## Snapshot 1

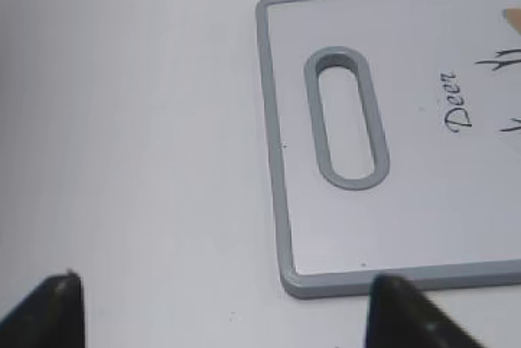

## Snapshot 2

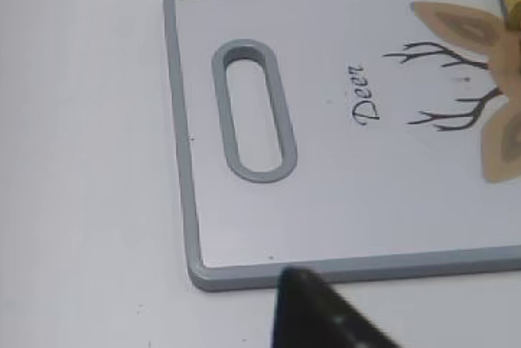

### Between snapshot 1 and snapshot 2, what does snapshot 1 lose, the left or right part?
Right.

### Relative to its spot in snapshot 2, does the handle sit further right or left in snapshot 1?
Right.

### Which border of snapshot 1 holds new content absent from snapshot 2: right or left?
Left.

